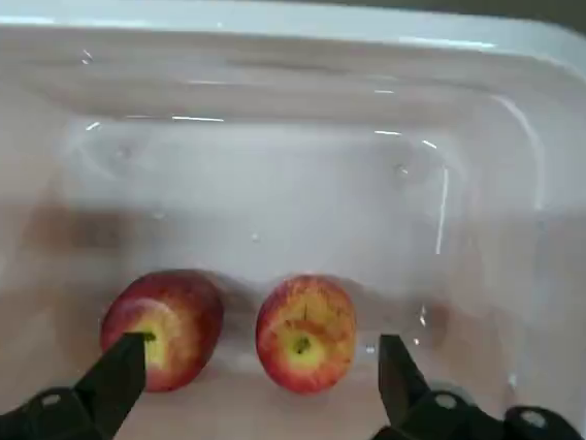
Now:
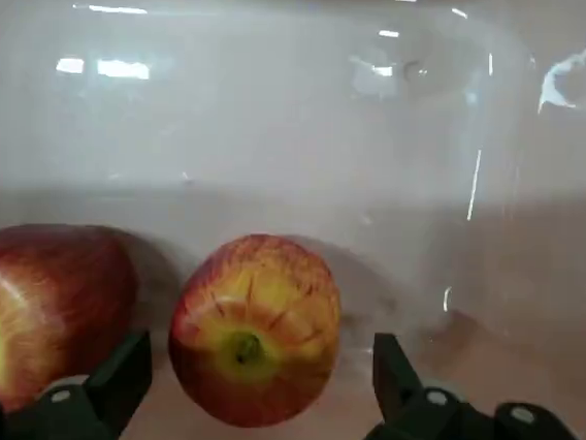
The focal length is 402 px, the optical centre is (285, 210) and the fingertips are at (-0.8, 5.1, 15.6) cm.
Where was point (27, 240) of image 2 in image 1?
[172, 283]
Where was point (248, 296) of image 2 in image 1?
[305, 316]
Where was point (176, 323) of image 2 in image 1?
[261, 332]
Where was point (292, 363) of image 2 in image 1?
[330, 354]
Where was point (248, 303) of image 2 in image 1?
[304, 319]
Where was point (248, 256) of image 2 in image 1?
[301, 291]
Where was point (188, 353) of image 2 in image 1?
[269, 350]
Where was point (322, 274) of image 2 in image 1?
[345, 301]
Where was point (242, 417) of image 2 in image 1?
[301, 387]
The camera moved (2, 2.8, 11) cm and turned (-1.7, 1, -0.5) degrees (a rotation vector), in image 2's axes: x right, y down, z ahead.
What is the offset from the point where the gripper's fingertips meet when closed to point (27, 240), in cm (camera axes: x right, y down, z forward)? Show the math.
Same point in image 1: (172, 283)
Lens distortion: small
Without the rotation = (172, 283) rotated by (1.7, -1, 0.5) degrees = (164, 270)
Shift in x = 164 - 27 = 137 px
Pixels from centre = 164 - 285 = -121 px
Depth = (focal length · move right - pixels from centre · move ahead) / shift = (402 · 2 - (-121) · 11) / 137 = (804 - (-1331)) / 137 = 2135 / 137 = 15.6 cm
Right of the camera ≈ -10.2 cm
Down from the camera ≈ 1.2 cm
Offset = (right, down, depth) - fingertips = (-10.2, 1.2, 15.6) - (-0.8, 5.1, 15.6) = (-9.4, -3.9, 0.0) cm
Between the fingers? no
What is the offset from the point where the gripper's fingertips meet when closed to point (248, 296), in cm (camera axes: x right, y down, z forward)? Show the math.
Same point in image 1: (305, 316)
Lens distortion: small
Without the rotation = (305, 316) rotated by (1.7, -1, 0.5) degrees = (297, 303)
Shift in x = 297 - 248 = 49 px
Pixels from centre = 297 - 285 = 12 px
Depth = (focal length · move right - pixels from centre · move ahead) / shift = (402 · 2 - 12 · 11) / 49 = (804 - 132) / 49 = 672 / 49 = 13.7 cm
Right of the camera = (x - centre x) · depth / focal length = (248 - 285) · 13.7 / 402 = -1.3 cm
Down from the camera = (y - centre y) · depth / focal length = (296 - 210) · 13.7 / 402 = 2.9 cm
Offset = (right, down, depth) - fingertips = (-1.3, 2.9, 13.7) - (-0.8, 5.1, 15.6) = (-0.5, -2.2, -1.9) cm
Between the fingers? no
